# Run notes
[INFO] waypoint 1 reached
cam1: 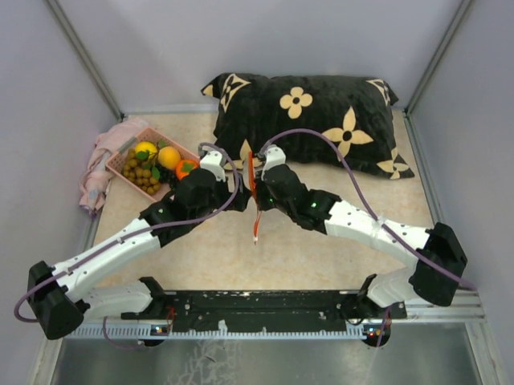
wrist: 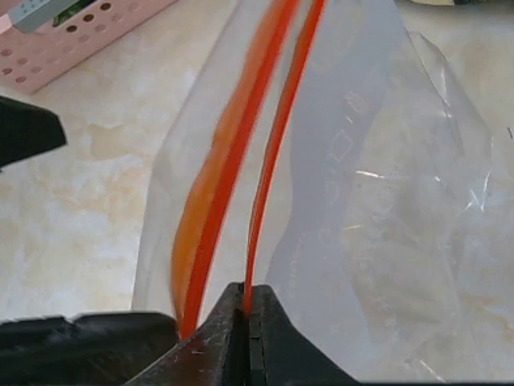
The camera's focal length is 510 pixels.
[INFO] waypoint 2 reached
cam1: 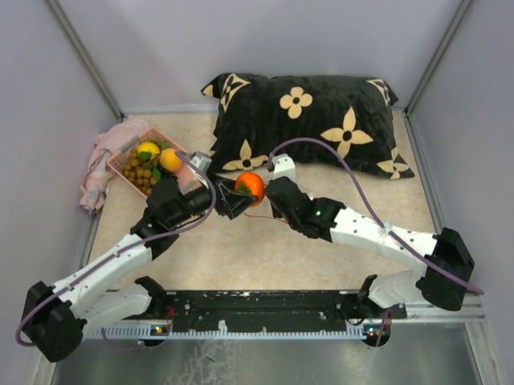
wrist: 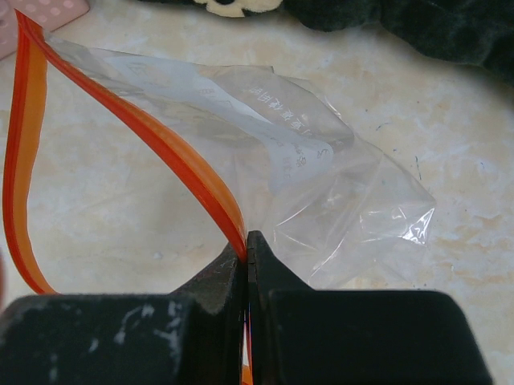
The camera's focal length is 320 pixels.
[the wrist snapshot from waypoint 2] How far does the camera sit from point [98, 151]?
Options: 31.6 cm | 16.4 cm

31.6 cm

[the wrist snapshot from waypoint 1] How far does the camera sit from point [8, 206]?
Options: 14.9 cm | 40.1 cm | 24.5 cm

40.1 cm

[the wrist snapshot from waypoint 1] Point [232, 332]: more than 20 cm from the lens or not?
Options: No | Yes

No

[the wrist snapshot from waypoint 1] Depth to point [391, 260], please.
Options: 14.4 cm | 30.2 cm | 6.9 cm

30.2 cm

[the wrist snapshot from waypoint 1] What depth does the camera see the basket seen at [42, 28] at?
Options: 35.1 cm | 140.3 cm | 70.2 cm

35.1 cm

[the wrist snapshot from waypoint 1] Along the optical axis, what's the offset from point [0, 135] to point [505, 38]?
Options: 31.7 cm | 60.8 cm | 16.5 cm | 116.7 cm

16.5 cm

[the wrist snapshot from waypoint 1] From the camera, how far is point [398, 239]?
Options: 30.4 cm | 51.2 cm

30.4 cm

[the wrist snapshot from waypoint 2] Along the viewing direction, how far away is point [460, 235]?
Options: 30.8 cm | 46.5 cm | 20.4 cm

30.8 cm

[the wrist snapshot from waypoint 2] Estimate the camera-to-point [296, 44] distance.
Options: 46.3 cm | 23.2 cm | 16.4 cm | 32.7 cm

32.7 cm

